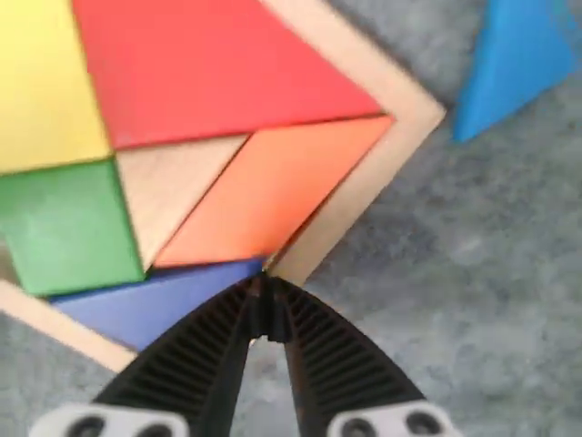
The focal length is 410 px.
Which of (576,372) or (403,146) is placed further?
(576,372)

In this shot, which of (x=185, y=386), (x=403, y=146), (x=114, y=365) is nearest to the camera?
(x=185, y=386)

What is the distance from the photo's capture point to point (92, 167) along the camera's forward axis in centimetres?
10.6

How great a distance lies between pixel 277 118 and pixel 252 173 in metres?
0.02

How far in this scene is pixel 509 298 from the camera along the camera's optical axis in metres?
0.13

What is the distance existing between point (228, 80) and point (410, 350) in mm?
101

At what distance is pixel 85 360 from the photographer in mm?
141

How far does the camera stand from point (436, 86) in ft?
0.35

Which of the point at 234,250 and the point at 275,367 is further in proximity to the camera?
the point at 275,367

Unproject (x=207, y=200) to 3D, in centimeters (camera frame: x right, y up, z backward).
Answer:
(-2.1, 0.3, -11.1)

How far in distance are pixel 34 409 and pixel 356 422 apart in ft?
0.44

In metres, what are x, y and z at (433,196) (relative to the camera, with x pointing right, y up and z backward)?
(0.042, 0.005, -0.118)

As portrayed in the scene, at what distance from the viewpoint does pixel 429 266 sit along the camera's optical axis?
12.6 cm

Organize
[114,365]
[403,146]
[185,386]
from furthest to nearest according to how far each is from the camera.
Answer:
[114,365]
[403,146]
[185,386]

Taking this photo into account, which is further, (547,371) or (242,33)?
(547,371)

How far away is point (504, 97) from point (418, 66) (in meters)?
0.02

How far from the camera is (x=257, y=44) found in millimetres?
96

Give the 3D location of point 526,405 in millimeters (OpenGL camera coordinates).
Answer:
(83, -66, -142)

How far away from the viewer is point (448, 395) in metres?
0.14

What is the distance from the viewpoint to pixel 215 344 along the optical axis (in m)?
0.09

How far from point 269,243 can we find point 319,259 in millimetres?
15

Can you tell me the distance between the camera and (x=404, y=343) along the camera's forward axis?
0.14 m

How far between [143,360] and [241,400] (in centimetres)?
6.8
